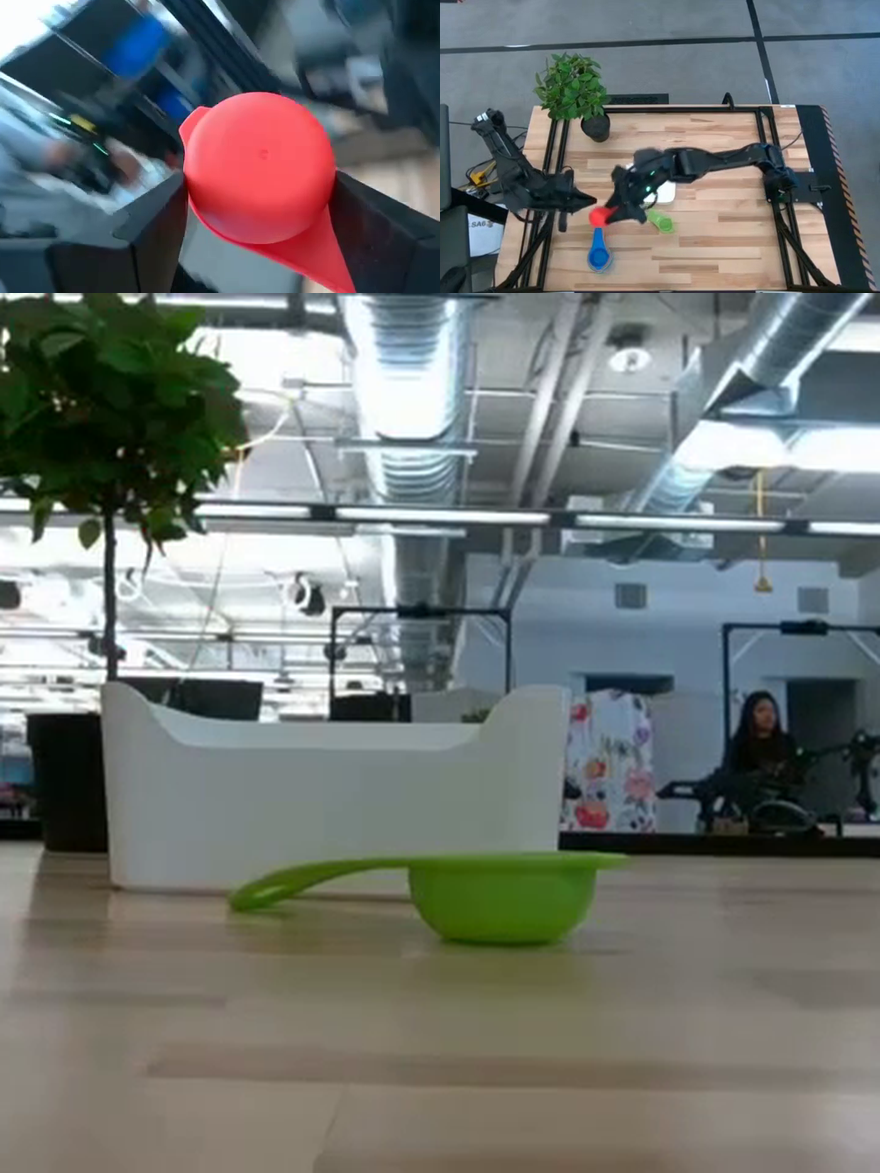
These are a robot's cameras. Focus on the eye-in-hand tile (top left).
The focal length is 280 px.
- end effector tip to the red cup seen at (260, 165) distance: 1.9 cm
